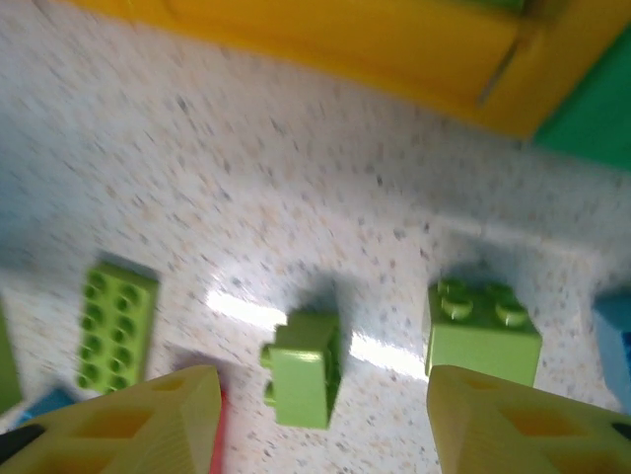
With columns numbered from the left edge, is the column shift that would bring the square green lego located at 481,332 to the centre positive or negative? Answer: Negative.
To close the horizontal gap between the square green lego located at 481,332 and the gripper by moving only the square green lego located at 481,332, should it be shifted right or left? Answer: Left.
